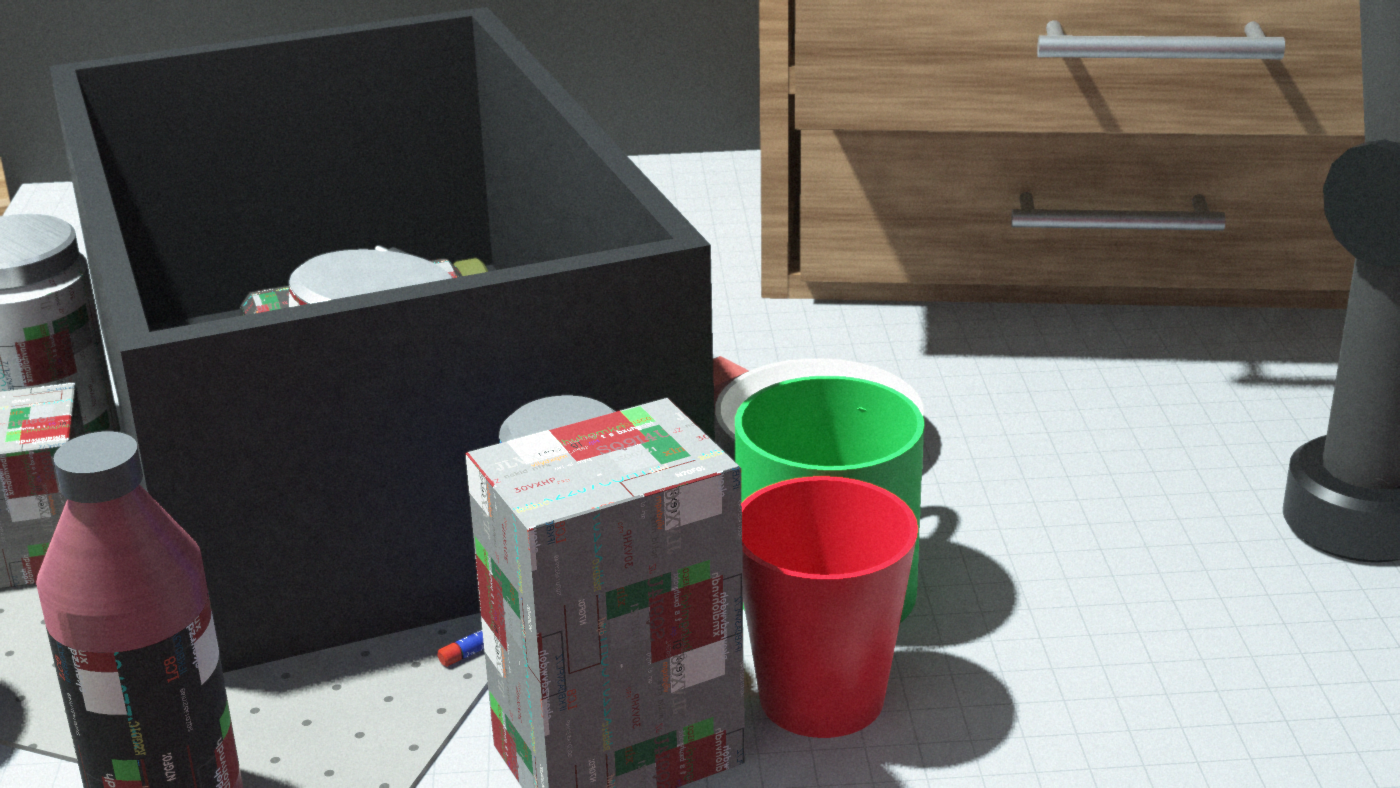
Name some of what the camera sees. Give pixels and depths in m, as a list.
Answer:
- box [612, 601]: 0.734 m

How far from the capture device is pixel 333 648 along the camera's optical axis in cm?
88.1

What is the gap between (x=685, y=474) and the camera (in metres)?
0.731

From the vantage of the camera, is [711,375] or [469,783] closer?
[469,783]

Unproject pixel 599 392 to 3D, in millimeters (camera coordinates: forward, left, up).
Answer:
(871, 46, 1)

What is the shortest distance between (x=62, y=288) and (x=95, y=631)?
12.87 inches

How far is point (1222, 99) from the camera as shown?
39.41 inches

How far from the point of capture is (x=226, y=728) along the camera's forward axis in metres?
0.765

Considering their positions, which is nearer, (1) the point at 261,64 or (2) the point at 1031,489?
(2) the point at 1031,489

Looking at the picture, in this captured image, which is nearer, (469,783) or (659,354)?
(469,783)

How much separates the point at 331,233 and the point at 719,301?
0.808 feet

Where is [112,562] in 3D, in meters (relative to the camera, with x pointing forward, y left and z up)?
(0.703, 0.218, -0.062)

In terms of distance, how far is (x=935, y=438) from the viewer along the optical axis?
3.418ft

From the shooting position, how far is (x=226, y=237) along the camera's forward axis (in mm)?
1161

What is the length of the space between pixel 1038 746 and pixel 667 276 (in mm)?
263

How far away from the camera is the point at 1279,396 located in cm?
107.4

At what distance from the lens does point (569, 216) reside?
1029 millimetres

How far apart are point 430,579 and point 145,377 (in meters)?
0.170
